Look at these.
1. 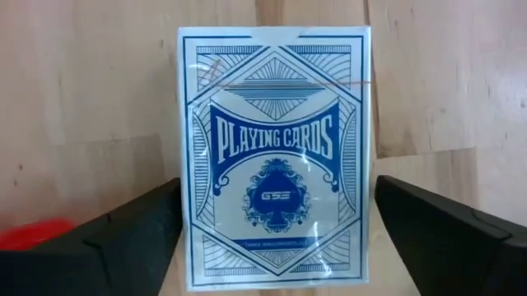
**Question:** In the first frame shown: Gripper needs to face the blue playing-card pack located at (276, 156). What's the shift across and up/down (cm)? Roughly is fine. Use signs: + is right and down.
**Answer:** (-1, -2)

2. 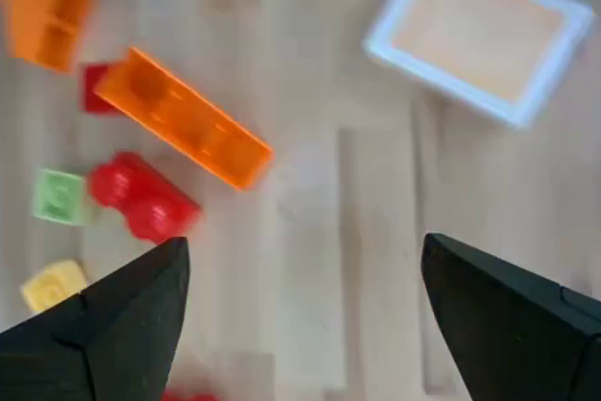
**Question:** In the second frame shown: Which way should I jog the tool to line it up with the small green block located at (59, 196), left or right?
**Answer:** left

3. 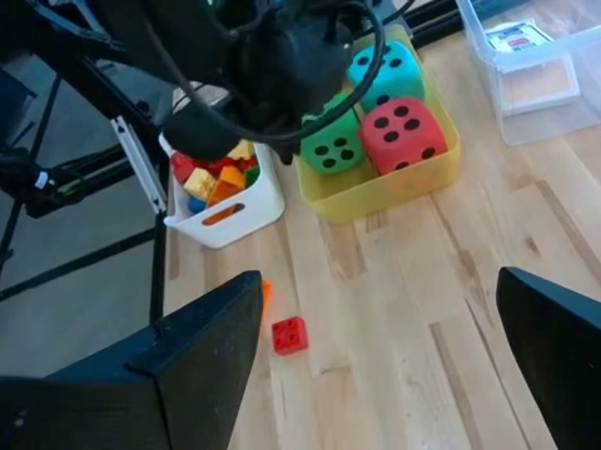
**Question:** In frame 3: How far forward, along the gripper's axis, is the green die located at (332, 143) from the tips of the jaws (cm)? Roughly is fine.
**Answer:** 41

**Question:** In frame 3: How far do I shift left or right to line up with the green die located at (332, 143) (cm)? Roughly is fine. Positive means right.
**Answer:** -3

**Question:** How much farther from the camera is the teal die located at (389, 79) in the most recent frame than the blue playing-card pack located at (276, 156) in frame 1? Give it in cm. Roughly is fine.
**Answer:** 42

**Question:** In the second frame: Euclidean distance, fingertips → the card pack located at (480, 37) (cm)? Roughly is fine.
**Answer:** 17

